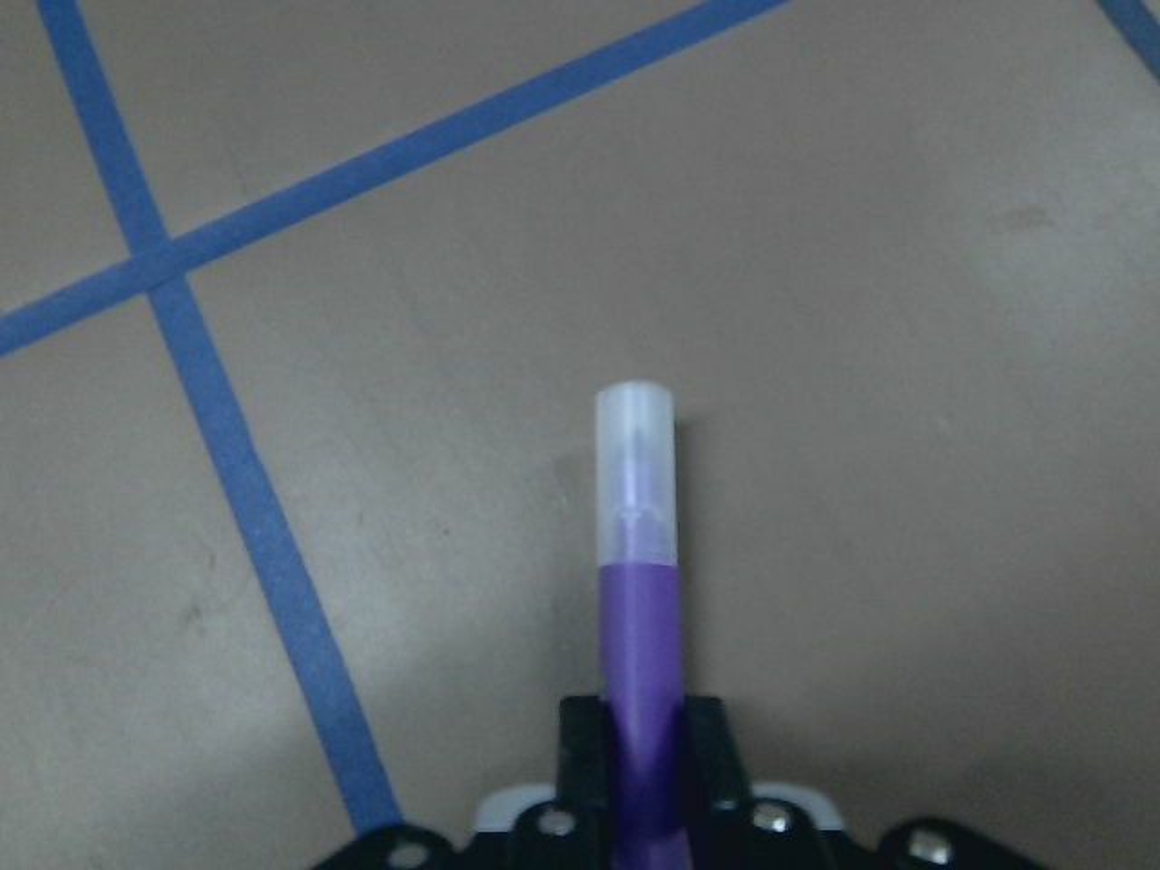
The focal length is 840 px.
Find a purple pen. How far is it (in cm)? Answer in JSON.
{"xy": [635, 412], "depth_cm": 16.9}
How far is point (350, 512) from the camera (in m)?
0.185
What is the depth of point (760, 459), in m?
0.184
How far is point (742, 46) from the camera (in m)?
0.211
